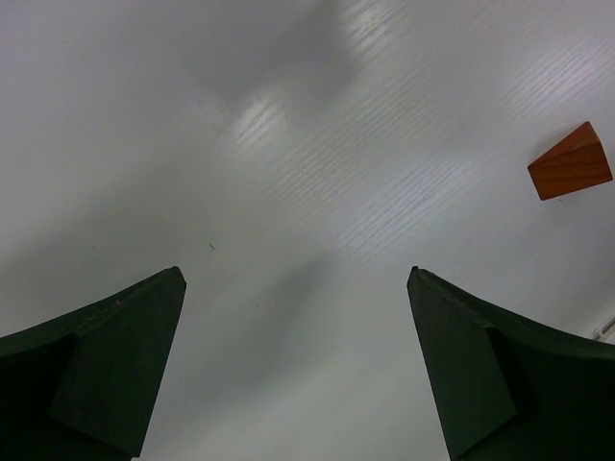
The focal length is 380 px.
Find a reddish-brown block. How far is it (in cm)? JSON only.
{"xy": [575, 165], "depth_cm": 24.4}
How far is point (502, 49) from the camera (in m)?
0.232
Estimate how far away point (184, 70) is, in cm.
18.6
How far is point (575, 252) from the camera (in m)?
0.279
